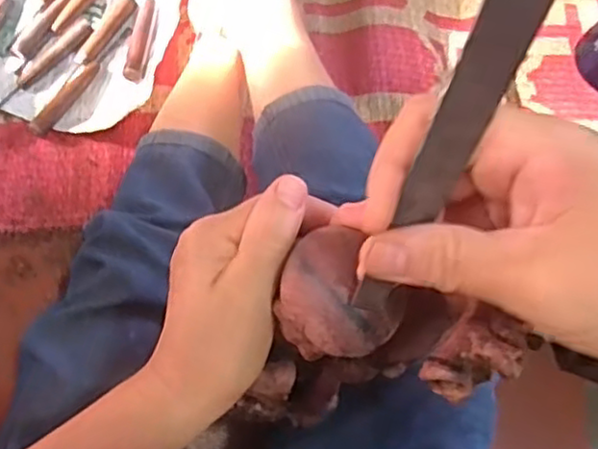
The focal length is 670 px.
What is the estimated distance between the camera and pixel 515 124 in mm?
221

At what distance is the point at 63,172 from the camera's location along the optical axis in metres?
0.677

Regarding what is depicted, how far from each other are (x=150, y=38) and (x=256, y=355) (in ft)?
1.726

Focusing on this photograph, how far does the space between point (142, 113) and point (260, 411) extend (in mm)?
413

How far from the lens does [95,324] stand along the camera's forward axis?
1.560 ft

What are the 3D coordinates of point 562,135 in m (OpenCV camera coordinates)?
(0.076, -0.027, 0.218)

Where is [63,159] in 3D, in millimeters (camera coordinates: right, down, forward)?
(-251, -70, 680)

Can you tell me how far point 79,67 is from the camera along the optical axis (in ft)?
2.335

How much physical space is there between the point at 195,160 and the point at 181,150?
0.053ft

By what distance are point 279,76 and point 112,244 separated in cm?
22.4

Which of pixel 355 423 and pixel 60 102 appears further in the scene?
pixel 60 102

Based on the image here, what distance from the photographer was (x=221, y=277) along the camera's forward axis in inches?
11.12

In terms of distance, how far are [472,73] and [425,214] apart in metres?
0.050

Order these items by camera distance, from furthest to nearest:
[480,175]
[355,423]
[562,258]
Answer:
[355,423], [480,175], [562,258]

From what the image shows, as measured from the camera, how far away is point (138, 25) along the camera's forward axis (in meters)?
0.730

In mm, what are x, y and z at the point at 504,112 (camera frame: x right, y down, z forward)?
(61, -35, 222)

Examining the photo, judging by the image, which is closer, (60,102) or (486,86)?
(486,86)

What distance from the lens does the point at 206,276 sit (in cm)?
28.4

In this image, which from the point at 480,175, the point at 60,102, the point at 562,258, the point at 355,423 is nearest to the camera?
the point at 562,258

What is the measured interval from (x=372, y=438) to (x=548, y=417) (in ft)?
0.963

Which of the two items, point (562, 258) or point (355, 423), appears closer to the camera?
point (562, 258)

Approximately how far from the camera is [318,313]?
0.261 metres

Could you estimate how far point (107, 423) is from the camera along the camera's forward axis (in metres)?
0.290
